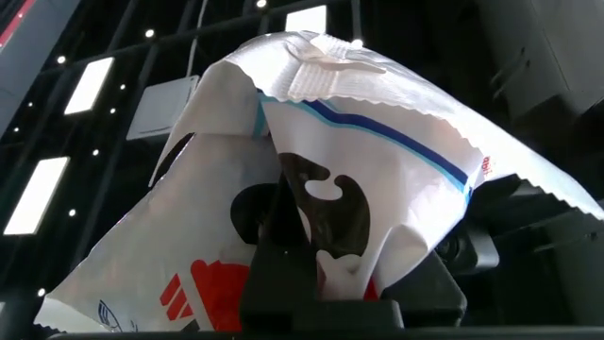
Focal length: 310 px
depth excess of point (553, 110) over point (237, 235) (centimetres)	7.5
depth reading for point (568, 109) (centimetres)	17.8
distance from camera to point (576, 102) (centimetres)	17.9
real distance point (237, 235) to point (553, 110) (centimetres)	19.8
real distance point (576, 102) to point (568, 109) (centimetres)	0.6
